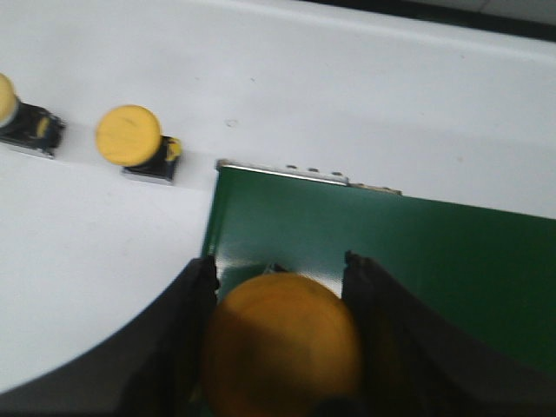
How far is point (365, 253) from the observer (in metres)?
0.25

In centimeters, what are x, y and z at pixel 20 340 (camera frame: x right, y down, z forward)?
(-17.7, 10.4, 29.5)

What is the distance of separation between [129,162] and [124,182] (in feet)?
0.25

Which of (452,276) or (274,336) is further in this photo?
(452,276)

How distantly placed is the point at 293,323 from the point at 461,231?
184 mm

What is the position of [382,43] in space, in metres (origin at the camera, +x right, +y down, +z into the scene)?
(0.085, -0.120, 0.352)

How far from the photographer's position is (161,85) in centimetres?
33.8

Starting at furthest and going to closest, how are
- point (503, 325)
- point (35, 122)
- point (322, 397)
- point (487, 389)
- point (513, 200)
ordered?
point (513, 200)
point (35, 122)
point (503, 325)
point (322, 397)
point (487, 389)

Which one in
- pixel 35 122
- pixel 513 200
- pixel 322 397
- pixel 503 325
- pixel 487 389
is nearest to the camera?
pixel 487 389

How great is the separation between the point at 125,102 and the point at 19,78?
0.08m

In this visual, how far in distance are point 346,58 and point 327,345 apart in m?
0.29

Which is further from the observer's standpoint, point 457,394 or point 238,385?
point 238,385

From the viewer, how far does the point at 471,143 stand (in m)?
0.34

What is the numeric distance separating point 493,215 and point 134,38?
294 mm

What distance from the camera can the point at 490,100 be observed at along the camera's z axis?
345mm

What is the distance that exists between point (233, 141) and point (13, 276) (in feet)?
0.60

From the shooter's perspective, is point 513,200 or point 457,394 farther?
point 513,200

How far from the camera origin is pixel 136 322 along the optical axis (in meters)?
0.09

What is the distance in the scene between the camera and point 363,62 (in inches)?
13.70

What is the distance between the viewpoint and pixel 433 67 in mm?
349

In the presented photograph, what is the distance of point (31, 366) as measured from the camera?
29.1 cm

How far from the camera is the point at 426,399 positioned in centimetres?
7.3

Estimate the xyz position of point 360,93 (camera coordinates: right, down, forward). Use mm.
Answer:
(65, -77, 342)
